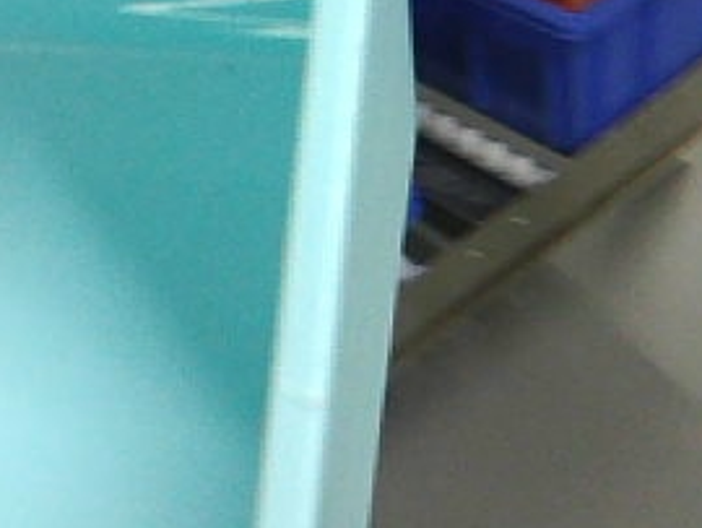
- Work out how far pixel [201, 339] is from pixel [687, 516]. Use inches.
- around 47.7 in
- Tell me how far into the scene pixel [201, 339] sits, measured from the camera. Use inches.
- around 9.0 in
- Give the 3D distance separating pixel [9, 89] and pixel [76, 209]. Use inches.
- around 1.0 in
- Please give distance of pixel [37, 167] from pixel [375, 102]. Use inches.
- around 3.8 in
- What's the distance to pixel [687, 516] from the camera position (inches)?
- around 53.3 in
